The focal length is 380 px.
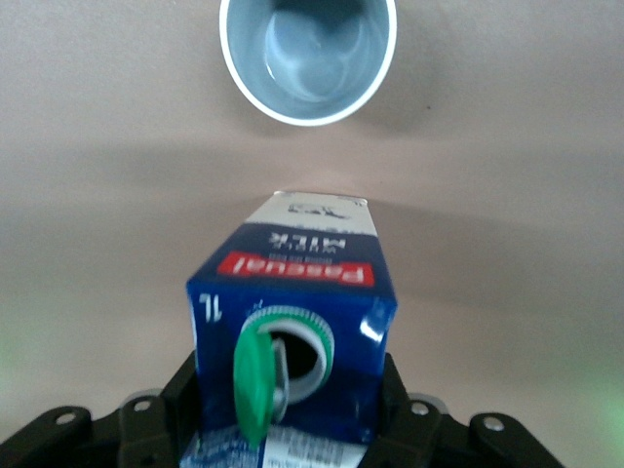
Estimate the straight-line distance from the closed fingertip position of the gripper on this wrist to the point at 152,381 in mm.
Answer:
290

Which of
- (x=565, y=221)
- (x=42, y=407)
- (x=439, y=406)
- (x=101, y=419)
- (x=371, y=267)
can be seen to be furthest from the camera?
(x=42, y=407)

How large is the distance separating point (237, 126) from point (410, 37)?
13.7cm

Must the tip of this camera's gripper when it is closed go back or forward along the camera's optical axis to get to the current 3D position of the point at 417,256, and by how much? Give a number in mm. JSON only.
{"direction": "forward", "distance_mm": 152}

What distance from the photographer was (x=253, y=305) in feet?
0.403

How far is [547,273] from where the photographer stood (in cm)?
31.4

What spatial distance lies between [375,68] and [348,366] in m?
0.149

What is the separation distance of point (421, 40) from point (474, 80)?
46 millimetres

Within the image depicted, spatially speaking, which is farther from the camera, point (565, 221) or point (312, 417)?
point (565, 221)

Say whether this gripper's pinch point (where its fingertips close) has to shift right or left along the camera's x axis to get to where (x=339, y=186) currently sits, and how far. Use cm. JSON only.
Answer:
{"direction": "right", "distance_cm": 3.0}

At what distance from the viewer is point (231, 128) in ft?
0.933

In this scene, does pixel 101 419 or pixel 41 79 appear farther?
pixel 41 79

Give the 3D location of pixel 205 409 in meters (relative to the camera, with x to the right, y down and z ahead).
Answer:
(-0.039, 0.060, 0.132)

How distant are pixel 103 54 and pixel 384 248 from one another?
25.7cm

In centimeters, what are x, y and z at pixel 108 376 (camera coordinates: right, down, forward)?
(-21.6, 14.5, 39.2)

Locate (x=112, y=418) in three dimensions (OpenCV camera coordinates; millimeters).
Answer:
(-61, 55, 113)

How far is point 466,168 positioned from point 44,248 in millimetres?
366

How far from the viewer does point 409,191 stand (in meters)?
0.295

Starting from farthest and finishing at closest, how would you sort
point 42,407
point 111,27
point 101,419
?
point 42,407
point 111,27
point 101,419

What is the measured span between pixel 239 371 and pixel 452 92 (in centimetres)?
23.9

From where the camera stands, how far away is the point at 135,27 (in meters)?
0.262

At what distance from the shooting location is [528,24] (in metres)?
0.246

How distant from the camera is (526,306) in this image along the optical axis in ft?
1.075

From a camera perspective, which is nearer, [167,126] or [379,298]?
[379,298]

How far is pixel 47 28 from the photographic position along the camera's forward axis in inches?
10.45

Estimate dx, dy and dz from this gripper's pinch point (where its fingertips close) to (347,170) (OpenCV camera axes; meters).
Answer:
(0.035, -0.115, 0.127)

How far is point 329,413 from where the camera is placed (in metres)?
0.131
